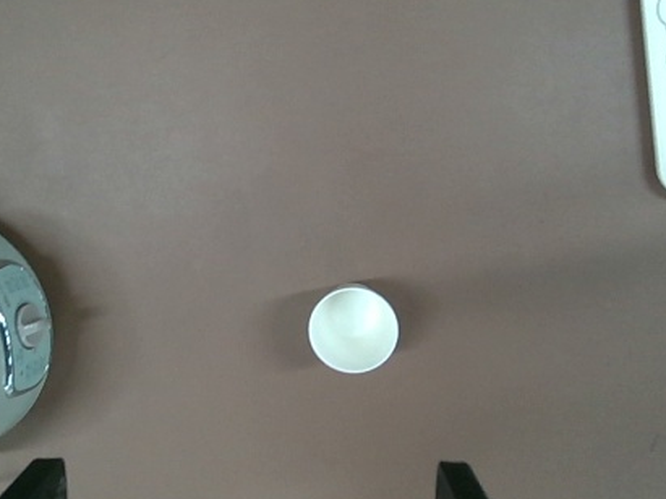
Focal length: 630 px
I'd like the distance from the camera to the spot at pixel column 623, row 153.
Estimated at 62.3 centimeters.
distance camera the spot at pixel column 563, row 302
63.8 centimeters or so.
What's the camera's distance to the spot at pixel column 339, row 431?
Estimated at 64.8 centimeters.
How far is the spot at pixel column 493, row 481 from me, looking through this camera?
Maybe 65.8 centimeters.
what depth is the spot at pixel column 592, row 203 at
The camera is 62.8 centimeters from the spot at pixel column 592, row 203.
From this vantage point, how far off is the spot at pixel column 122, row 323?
It's 63.0 centimeters away.
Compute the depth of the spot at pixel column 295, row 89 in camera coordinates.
Somewhere near 60.9 centimeters.
